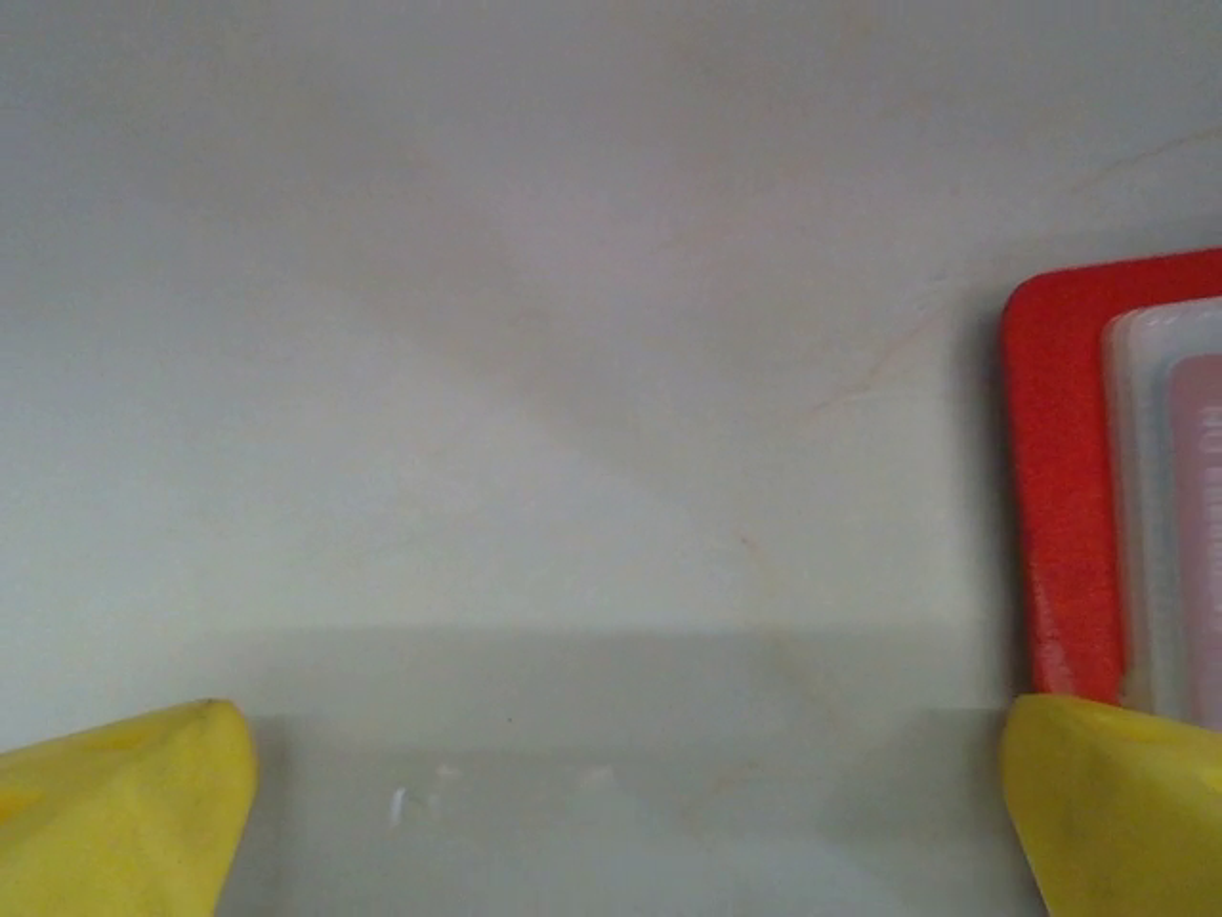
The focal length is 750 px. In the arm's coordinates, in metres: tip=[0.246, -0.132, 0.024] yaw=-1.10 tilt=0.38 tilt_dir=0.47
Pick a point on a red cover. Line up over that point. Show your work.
Red cover: at (1058, 314)
Spot straight below the gripper: (624, 702)
Error right in the image ≈ 0.055 m
Error up in the image ≈ 0.051 m
Image right, in the arm's axes = (cos(yaw), sin(yaw)) = (cos(-1.10), sin(-1.10)) = (0.454, -0.891)
Image up, in the arm's axes = (-sin(yaw), cos(yaw)) = (0.891, 0.454)
Move = error right * image right + error up * image up = 0.055 * (0.454, -0.891) + 0.051 * (0.891, 0.454) = (0.070, -0.026) m
Goal = tip + move = (0.246, -0.132) + (0.070, -0.026) = (0.316, -0.158) m
Distance to move = sqrt(0.070^2 + (-0.026)^2) = 0.075 m
Lined up before the move (within 0.02 m)? 0.075 >= 0.02, so no
